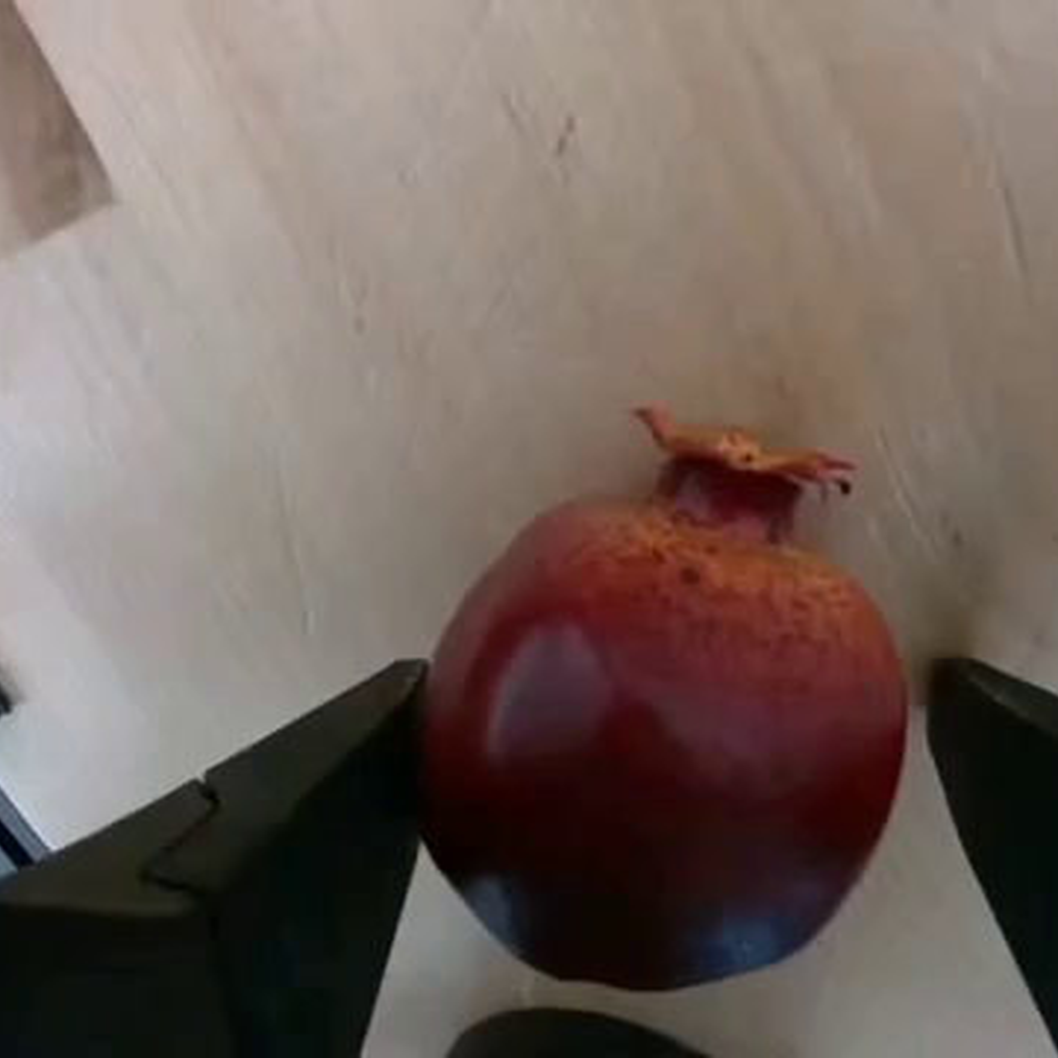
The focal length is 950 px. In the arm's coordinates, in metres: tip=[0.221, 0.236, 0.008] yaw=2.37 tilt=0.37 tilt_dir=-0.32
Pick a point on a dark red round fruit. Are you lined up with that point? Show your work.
Dark red round fruit: at (662, 771)
Where the gripper would land: (677, 692)
Error right in the image ≈ 0.005 m
Error up in the image ≈ 0.013 m (measured in the arm's xy plane; from this camera angle, the point appears below the landing spot)
Image right, in the arm's axes = (cos(yaw), sin(yaw)) = (cos(2.37), sin(2.37)) = (-0.717, 0.697)
Image up, in the arm's axes = (-sin(yaw), cos(yaw)) = (-0.697, -0.717)
Move = error right × image right + error up × image up = 0.005 × (-0.717, 0.697) + 0.013 × (-0.697, -0.717) = (-0.013, -0.006) m
New position = tip + move = (0.221, 0.236) + (-0.013, -0.006) = (0.208, 0.230) m
Length of the move = √((-0.013)² + (-0.006)²) = 0.014 m
Lined up (within 0.02 m)? 0.014 < 0.02, so yes
